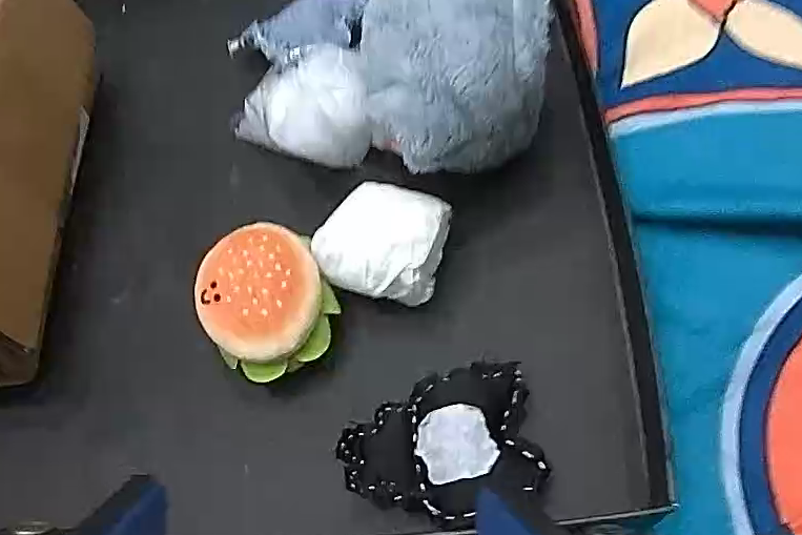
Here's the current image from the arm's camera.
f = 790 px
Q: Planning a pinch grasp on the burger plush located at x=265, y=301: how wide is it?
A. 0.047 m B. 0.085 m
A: A
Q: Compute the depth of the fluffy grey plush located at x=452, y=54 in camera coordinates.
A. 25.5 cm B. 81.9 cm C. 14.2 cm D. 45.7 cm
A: A
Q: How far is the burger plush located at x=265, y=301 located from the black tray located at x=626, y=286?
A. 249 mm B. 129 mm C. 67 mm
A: B
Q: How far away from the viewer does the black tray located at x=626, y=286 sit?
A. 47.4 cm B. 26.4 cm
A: B
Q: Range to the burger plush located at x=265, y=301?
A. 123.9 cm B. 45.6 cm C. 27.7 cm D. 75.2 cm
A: C
